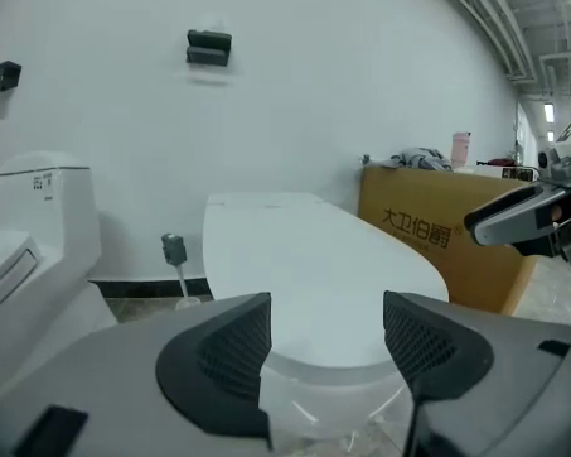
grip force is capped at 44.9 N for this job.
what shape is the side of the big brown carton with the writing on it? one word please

rectangular

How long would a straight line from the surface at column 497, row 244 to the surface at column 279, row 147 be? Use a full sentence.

The straight-line distance between the surface at column 497, row 244 and the surface at column 279, row 147 is 82.4 centimeters.

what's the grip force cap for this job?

the grip force is capped at 44.9 N.

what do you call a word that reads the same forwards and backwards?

it's called a palindrome.

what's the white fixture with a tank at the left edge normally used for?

it's a toilet, used for going to the bathroom and flushing waste away.

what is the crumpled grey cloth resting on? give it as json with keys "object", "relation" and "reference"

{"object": "crumpled grey cloth", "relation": "on", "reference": "brown cardboard box"}

